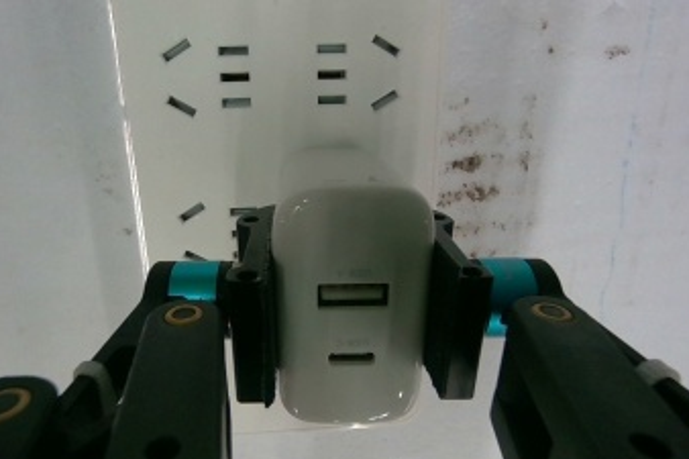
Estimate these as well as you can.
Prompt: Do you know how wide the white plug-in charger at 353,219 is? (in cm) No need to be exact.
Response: 3 cm

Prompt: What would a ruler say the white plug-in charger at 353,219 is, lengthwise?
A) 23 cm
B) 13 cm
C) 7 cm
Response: C

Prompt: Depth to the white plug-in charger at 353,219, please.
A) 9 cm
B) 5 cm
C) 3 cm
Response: A

